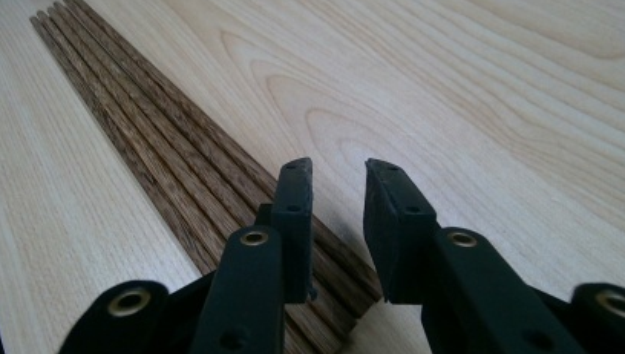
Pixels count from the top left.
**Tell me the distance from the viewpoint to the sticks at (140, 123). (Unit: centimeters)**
Depth: 15.1 cm.

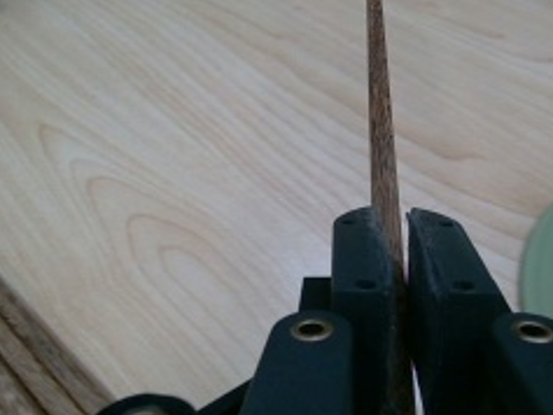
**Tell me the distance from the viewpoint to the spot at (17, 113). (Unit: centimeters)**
Depth: 25.9 cm.

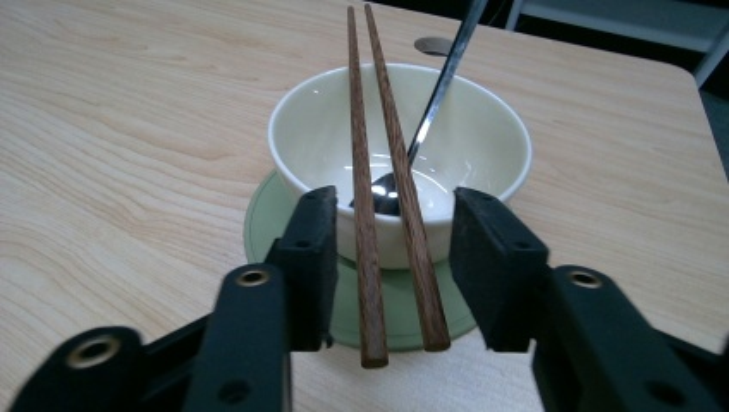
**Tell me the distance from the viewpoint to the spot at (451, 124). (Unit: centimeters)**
Depth: 21.8 cm.

